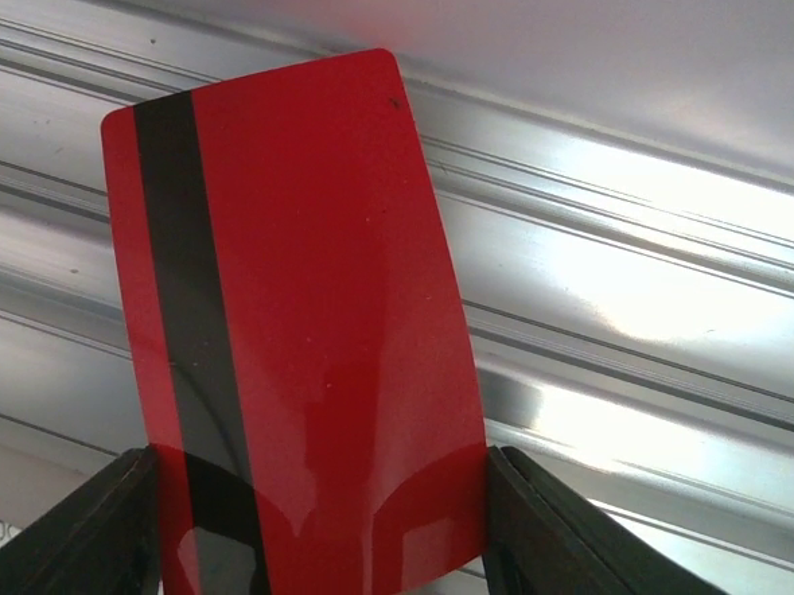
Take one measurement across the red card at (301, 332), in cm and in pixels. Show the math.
Physical size ~ 5.2 cm
Edges: (134, 357), (460, 310)
Size in the image = sqrt((460 - 134)**2 + (357 - 310)**2) = 329 px
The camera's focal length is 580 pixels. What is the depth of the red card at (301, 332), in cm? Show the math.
Distance = focal length * physical size / size in the image = 580 * 5.2 / 329 = 9.2 cm
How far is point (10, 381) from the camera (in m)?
0.11
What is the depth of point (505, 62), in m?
0.11
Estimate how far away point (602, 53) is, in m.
0.11
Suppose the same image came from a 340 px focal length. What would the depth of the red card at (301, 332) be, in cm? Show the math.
Distance = focal length * physical size / size in the image = 340 * 5.2 / 329 = 5.4 cm
